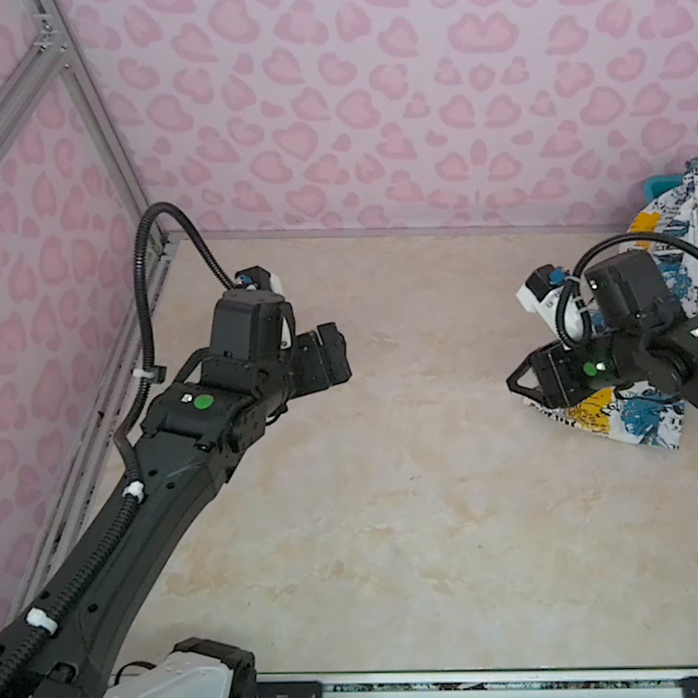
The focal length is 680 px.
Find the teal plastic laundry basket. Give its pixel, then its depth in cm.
(654, 188), 115.6 cm
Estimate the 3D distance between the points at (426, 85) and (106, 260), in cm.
60.4
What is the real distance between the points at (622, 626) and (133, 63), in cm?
102.5
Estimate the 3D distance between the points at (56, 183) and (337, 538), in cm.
64.7
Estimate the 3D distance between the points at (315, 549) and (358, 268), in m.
0.492
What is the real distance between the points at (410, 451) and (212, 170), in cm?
59.5
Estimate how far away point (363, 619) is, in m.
0.823
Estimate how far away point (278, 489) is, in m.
0.929
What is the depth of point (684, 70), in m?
1.025
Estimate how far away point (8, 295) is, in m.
0.882
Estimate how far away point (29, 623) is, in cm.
40.7
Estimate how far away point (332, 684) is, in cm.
78.2
